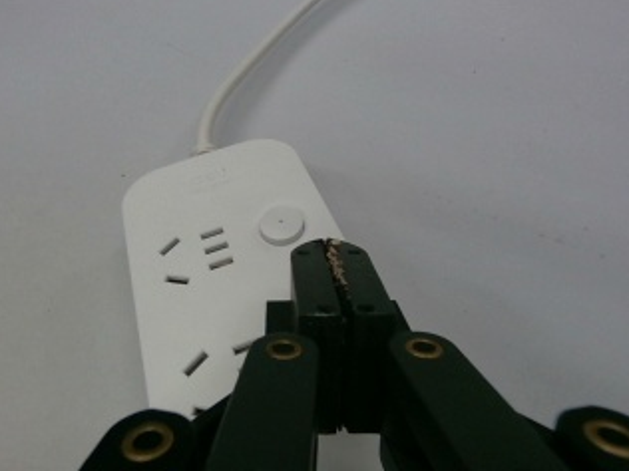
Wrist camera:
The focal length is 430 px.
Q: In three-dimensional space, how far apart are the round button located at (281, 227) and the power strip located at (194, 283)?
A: 3.2 cm
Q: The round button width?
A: 1.4 cm
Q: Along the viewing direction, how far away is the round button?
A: 13.8 cm
